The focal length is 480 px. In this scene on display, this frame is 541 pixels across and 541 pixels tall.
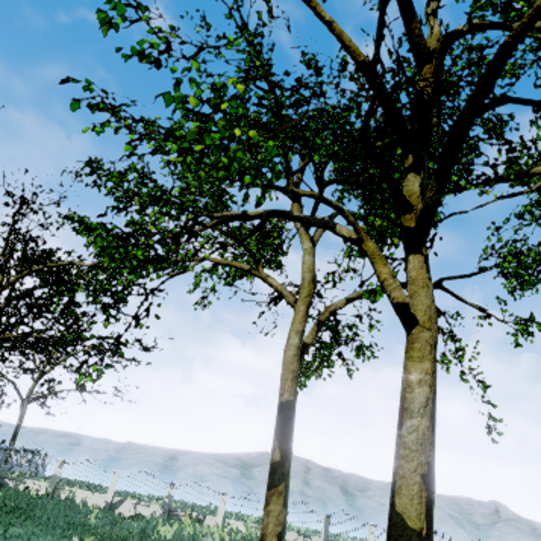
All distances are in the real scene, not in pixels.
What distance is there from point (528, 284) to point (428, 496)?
88.0 ft

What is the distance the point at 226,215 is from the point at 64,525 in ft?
40.0

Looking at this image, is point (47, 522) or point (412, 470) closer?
point (412, 470)

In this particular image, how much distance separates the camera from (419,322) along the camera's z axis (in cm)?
945

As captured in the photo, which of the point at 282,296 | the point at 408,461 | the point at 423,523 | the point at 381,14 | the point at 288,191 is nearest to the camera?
the point at 423,523

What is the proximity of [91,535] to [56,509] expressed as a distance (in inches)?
180

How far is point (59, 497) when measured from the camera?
26.6 m

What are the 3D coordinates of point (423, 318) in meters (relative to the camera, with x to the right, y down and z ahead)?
(3.08, 0.96, 9.49)

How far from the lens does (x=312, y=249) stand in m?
27.0

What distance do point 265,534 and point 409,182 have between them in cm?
1703

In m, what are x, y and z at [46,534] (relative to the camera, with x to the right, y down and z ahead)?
(-7.02, 8.34, 15.63)

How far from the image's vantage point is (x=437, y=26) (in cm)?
1252

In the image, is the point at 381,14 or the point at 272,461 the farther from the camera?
the point at 272,461

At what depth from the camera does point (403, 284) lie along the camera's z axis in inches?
1068

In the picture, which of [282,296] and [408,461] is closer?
[408,461]

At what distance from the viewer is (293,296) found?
2621cm

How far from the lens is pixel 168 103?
5856 millimetres

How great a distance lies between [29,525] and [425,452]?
14558mm

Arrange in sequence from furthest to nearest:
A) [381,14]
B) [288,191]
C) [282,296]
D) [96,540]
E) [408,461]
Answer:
[282,296] → [96,540] → [381,14] → [288,191] → [408,461]

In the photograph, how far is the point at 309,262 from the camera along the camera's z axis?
26395 millimetres

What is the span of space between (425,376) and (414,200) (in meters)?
4.30

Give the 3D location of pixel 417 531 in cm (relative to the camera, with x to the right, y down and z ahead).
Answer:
(234, 409, 748)

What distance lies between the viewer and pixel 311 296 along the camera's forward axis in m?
25.6
